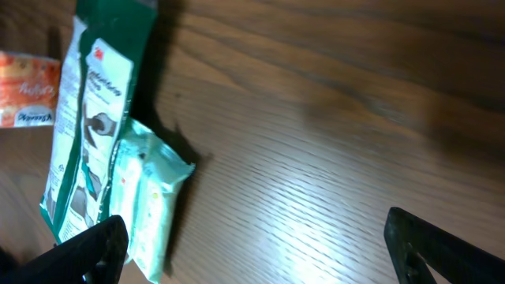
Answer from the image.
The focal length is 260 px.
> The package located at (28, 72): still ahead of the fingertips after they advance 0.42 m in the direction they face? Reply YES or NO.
NO
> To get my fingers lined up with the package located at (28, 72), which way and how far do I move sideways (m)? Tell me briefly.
Just about 0.223 m to the left.
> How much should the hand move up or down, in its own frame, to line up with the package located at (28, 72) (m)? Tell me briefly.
I'd say 0.028 m up.
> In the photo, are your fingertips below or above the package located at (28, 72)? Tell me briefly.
In the photo, the fingertips are below the package located at (28, 72).
